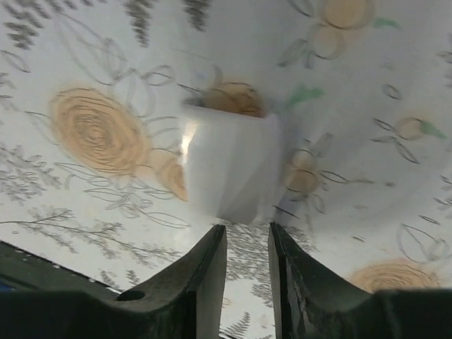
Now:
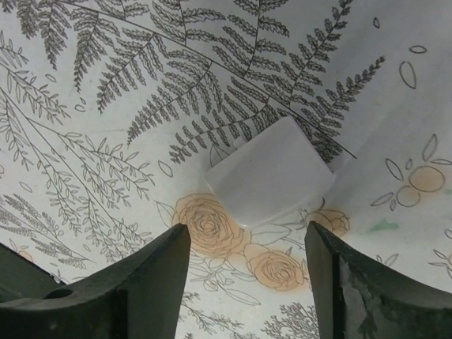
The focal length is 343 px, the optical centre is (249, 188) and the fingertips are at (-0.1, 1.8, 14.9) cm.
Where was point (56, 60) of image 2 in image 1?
out of view
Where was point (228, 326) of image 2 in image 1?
[166, 257]
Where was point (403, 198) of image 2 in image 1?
[320, 46]
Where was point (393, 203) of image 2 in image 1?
[309, 57]
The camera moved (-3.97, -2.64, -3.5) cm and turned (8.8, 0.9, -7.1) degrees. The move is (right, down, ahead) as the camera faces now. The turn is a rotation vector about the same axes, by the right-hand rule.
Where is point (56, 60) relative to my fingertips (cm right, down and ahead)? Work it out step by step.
In image 1: out of view, so can't triangulate
Depth: about 14.2 cm
Right of the camera = (x - centre x) * depth / focal length = (56 - 249) * 14.2 / 343 = -8.0 cm
Down from the camera = (y - centre y) * depth / focal length = (60 - 188) * 14.2 / 343 = -5.3 cm
From the fingertips = (right, down, depth) - fingertips = (-8.0, -5.3, 14.2) - (-0.1, 1.8, 14.9) = (-7.9, -7.1, -0.7) cm
If I closed now, would that point be between the fingertips? no
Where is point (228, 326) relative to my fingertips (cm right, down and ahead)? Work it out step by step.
In image 1: (166, 257)
Lens distortion: small
Without the rotation = (166, 257) rotated by (-8.8, -0.9, 7.1) degrees = (145, 302)
Disparity in x = 145 - 228 = -83 px
Pixels from centre = 145 - 249 = -104 px
Depth = (focal length * move right - pixels from centre * move ahead) / disparity = (343 * (-3.97) - (-104) * (-3.5)) / (-83) = (-1361.71 - 364) / (-83) = -1725.71 / (-83) = 20.8 cm
Right of the camera = (x - centre x) * depth / focal length = (228 - 249) * 20.8 / 343 = -1.3 cm
Down from the camera = (y - centre y) * depth / focal length = (326 - 188) * 20.8 / 343 = 8.4 cm
From the fingertips = (right, down, depth) - fingertips = (-1.3, 8.4, 20.8) - (-0.1, 1.8, 14.9) = (-1.2, 6.6, 5.9) cm
If I closed now, would that point be between the fingertips? no
